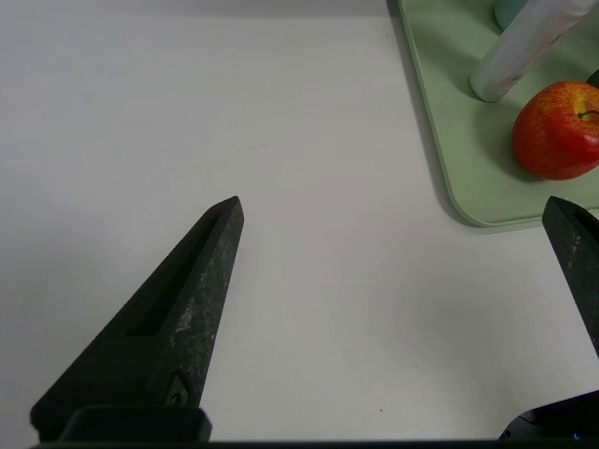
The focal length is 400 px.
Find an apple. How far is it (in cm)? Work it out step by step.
Position in the image: (566, 130)
Opposite edges: (536, 95), (594, 168)
Size in pixels = √((594 - 536)² + (168 - 95)²) = 93 px
Actual size ≈ 7.4 cm
Depth = focal length × actual size / size in pixels = 400 × 7.4 / 93 = 31.8 cm
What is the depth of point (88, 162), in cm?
28.8
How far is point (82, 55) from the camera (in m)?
0.31
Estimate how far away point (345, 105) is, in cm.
35.0
